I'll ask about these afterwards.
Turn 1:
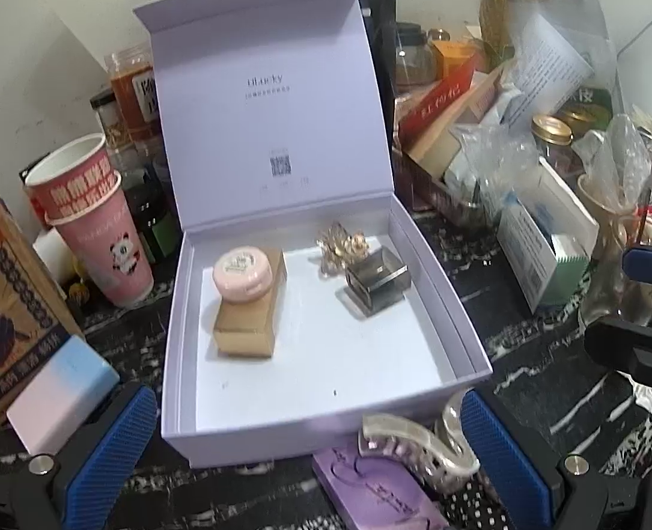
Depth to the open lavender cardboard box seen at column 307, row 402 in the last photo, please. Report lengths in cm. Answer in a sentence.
I'd estimate 27.4 cm.
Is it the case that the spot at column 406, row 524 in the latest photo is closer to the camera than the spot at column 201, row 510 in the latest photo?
yes
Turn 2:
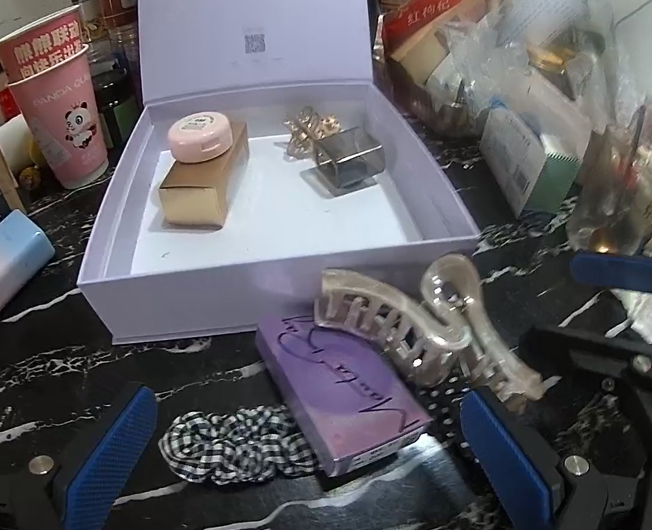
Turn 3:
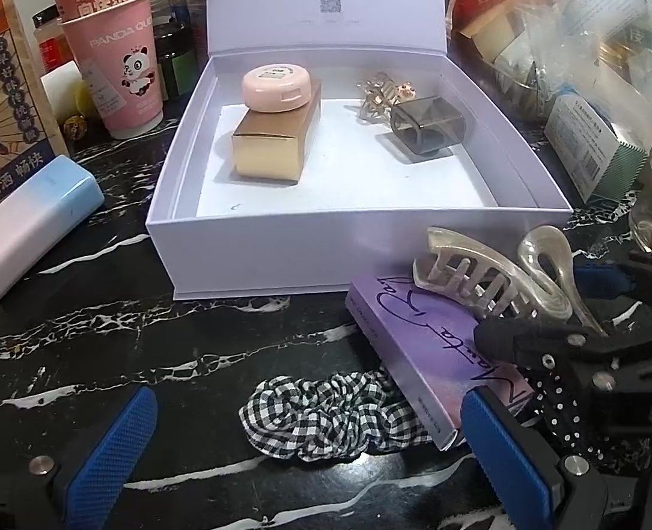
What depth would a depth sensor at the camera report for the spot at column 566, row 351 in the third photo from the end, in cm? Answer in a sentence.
The spot at column 566, row 351 in the third photo from the end sits about 28.3 cm away.
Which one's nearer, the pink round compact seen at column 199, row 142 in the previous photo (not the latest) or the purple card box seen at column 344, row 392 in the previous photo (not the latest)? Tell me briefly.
The purple card box.
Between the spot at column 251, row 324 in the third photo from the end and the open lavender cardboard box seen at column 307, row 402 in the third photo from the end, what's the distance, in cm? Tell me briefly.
Estimated: 7.7 cm.
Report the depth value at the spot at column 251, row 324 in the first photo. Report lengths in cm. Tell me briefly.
Approximately 28.7 cm.
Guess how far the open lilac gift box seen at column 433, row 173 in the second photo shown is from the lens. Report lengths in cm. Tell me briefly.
Roughly 24.2 cm.
